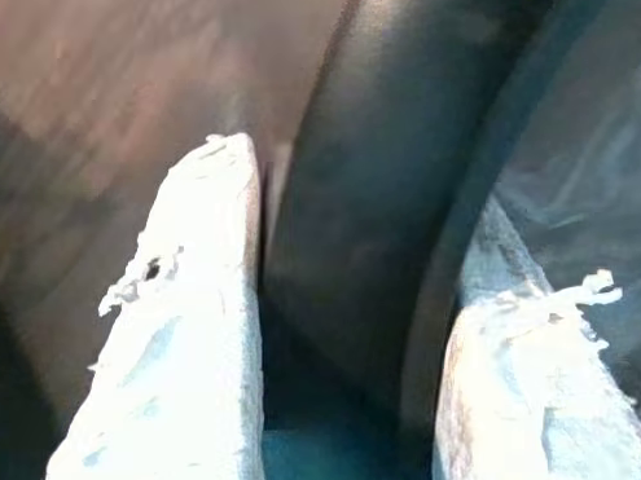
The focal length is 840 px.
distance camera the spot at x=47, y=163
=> Estimated at 19.5 in.
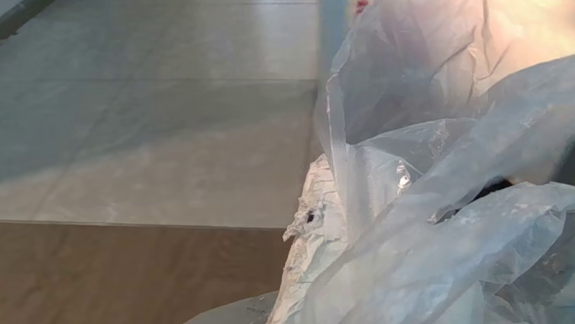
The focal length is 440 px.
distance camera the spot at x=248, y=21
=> Estimated at 69.8 in.
